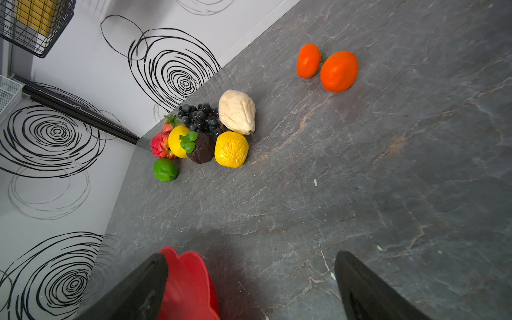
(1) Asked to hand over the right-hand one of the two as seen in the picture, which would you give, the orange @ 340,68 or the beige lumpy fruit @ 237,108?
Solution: the orange
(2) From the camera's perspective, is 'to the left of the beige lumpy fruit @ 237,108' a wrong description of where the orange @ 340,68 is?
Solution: yes
